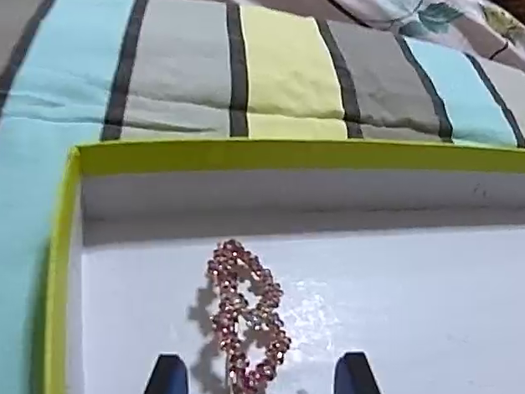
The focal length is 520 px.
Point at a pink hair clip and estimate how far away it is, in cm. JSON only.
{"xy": [247, 323], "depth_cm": 15.3}
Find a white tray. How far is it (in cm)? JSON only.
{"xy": [434, 184], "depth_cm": 19.1}
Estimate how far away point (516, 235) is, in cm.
20.4
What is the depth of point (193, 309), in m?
0.155
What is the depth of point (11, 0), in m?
0.238
